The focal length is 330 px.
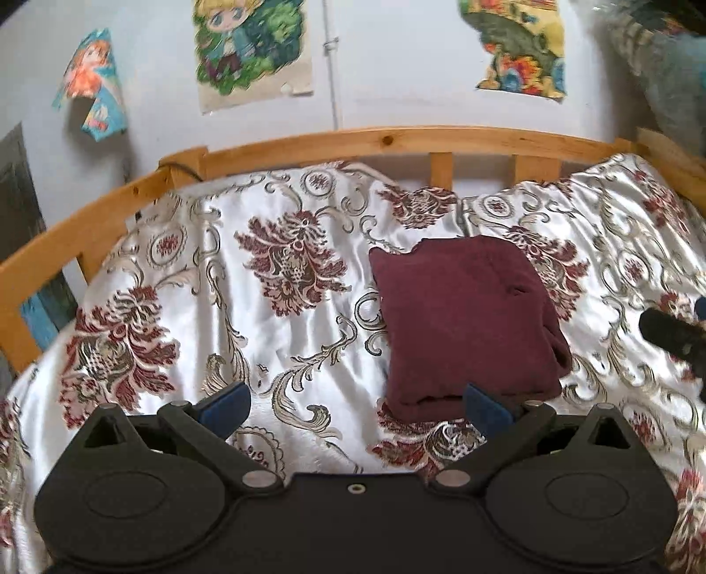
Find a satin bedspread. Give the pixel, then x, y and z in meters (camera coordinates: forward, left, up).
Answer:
(287, 353), at (0.354, 0.077, -0.053)

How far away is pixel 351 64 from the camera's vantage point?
54.9cm

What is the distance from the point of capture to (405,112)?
607mm

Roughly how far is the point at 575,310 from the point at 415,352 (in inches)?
10.62

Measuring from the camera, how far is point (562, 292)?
0.408m

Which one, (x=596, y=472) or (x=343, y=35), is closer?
(x=596, y=472)

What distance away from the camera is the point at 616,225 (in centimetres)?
43.2

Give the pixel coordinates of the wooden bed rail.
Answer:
(397, 141)

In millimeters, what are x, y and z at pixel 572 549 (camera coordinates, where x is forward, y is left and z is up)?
(34, -35, -39)

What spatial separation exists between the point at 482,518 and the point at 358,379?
0.286 meters

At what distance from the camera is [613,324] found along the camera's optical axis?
0.348m

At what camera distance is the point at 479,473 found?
0.060 metres

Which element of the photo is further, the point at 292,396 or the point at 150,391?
the point at 292,396

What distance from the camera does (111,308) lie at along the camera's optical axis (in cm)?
29.8

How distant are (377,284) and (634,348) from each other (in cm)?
34.8

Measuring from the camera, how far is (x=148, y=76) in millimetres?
516

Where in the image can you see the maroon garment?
(468, 322)

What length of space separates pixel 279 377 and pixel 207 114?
0.618 metres

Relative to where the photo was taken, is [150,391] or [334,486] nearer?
[334,486]

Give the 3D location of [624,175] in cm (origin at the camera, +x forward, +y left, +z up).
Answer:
(44.3, -51.4, 25.2)
